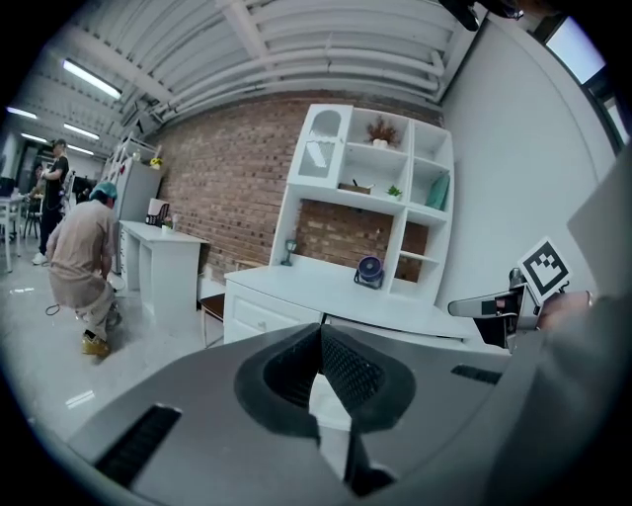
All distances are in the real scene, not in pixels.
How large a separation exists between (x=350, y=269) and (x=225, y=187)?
135.7 cm

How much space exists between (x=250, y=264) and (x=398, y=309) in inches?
44.76

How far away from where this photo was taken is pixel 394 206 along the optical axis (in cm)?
78.5

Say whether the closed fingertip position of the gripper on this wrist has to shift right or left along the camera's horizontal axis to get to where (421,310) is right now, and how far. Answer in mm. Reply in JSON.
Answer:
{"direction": "right", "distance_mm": 462}

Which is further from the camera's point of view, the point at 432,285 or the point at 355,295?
the point at 432,285

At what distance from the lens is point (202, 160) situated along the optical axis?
1.288 meters

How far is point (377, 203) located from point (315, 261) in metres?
0.557

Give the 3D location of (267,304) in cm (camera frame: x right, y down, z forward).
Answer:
(-17.9, 18.7, 49.1)

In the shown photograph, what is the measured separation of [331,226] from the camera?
3.615 feet

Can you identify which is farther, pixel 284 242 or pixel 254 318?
pixel 284 242

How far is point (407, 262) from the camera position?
1.021 metres

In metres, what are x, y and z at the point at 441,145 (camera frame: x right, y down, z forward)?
(0.895, -0.769, 0.759)

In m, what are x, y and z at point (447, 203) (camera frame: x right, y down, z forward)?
(0.764, -0.287, 0.697)

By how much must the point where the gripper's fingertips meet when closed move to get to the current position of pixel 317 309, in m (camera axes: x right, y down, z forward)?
(-0.011, 0.133, 0.348)

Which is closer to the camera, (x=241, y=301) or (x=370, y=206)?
(x=241, y=301)

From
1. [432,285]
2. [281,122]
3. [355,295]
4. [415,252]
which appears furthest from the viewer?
[281,122]

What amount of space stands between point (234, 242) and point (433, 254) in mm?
1534

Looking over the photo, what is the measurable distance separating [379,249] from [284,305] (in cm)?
83.2

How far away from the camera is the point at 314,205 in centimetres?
111.4

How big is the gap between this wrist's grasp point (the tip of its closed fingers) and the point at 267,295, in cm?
43.2

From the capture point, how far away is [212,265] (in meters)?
1.282

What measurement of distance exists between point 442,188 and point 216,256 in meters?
1.850

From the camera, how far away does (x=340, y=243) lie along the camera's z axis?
3.599 ft

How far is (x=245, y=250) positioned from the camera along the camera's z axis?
1.218m

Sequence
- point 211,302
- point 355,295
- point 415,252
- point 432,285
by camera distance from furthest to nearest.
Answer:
point 415,252 > point 211,302 > point 432,285 > point 355,295

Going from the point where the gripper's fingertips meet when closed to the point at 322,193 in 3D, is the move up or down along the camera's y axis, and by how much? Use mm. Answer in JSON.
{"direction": "up", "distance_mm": 414}

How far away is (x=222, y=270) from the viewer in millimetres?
1263
